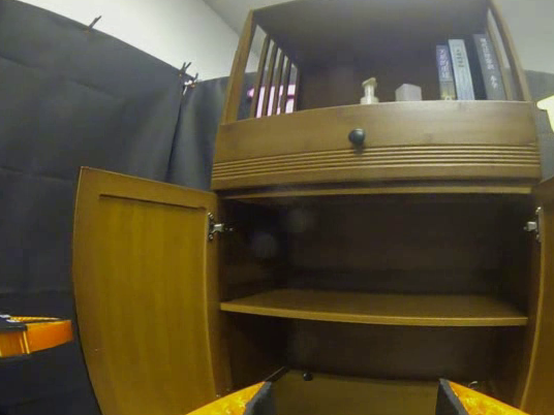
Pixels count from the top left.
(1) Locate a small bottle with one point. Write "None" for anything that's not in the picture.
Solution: [369, 91]
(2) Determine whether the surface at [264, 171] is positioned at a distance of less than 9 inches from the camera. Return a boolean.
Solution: False
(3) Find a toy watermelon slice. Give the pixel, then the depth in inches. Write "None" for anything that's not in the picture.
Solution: None
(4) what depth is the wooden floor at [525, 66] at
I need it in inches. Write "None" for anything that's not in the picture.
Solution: None
